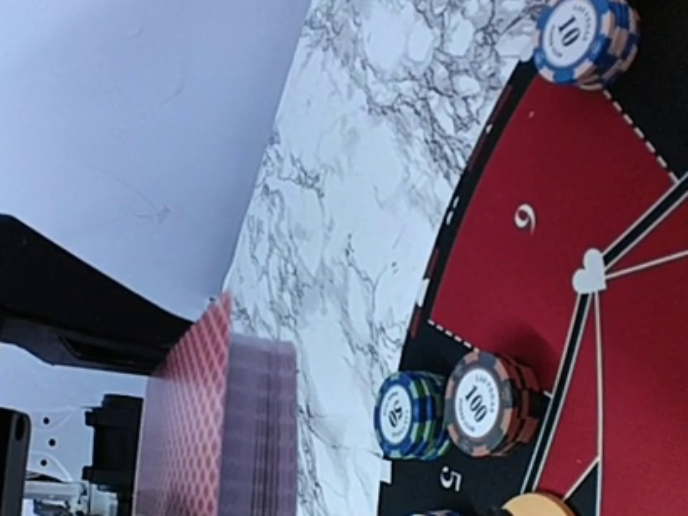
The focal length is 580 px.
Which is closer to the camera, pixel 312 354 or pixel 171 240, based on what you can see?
pixel 312 354

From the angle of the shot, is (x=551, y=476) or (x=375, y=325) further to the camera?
(x=375, y=325)

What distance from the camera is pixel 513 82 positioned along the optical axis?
0.24 metres

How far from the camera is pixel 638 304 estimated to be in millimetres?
170

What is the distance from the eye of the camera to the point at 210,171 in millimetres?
626

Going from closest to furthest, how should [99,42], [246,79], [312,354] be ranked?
[312,354] → [99,42] → [246,79]

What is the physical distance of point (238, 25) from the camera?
55.4 centimetres

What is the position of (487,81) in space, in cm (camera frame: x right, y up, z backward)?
(7.0, 8.4, -26.4)

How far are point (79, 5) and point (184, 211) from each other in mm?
258

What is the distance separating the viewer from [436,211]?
290 mm

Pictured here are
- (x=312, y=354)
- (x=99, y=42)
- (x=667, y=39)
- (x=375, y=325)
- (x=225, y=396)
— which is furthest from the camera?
(x=99, y=42)

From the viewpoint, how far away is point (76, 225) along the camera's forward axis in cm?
60.7

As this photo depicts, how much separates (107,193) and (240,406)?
579mm

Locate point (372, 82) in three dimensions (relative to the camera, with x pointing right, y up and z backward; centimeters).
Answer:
(2.0, 11.9, -38.1)

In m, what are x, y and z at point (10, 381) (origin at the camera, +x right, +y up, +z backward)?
(-0.415, -0.156, -0.629)

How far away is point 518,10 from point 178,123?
1.404 ft

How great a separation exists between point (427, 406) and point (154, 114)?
462 millimetres

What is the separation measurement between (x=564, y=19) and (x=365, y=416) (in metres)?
0.23

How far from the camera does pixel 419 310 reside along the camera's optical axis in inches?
11.25

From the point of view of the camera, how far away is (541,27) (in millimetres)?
205

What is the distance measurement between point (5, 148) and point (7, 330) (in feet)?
1.72

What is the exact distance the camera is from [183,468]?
0.09 m

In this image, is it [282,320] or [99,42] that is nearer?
[282,320]
